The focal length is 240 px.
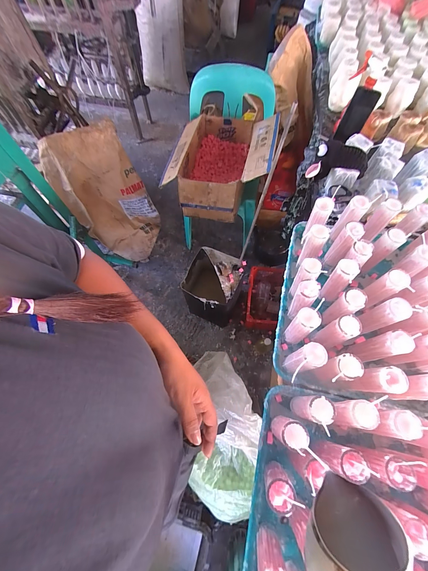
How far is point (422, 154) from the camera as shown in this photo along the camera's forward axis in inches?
27.81

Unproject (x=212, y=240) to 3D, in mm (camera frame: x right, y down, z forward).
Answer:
(-12, -309, 1694)

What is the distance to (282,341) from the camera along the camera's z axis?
59.5 centimetres

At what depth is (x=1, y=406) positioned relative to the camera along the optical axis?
14.6 centimetres

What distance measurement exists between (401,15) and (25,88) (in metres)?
1.77

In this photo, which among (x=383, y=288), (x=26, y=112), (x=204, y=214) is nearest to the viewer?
(x=383, y=288)

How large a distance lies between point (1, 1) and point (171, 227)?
114.1cm

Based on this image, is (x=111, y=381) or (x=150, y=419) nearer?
(x=111, y=381)

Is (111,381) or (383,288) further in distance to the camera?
(383,288)

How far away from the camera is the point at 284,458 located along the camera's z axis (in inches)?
19.41

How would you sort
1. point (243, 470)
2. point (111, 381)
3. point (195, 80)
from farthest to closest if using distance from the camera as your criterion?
point (195, 80), point (243, 470), point (111, 381)

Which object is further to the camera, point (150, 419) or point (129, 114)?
point (129, 114)

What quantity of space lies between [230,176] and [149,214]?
1.876ft

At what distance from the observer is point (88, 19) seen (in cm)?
127.5

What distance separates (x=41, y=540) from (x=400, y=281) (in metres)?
0.58

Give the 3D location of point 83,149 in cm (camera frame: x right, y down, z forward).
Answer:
(-60.2, -63.1, 113.0)

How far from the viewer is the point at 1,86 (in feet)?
3.65

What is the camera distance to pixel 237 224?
1618mm

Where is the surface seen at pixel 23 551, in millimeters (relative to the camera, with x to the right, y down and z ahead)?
(-103, 144, 132)

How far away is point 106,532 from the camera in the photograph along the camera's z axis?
160mm

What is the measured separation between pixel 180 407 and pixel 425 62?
1.45 metres

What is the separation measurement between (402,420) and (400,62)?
49.17 inches

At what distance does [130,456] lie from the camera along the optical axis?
193mm
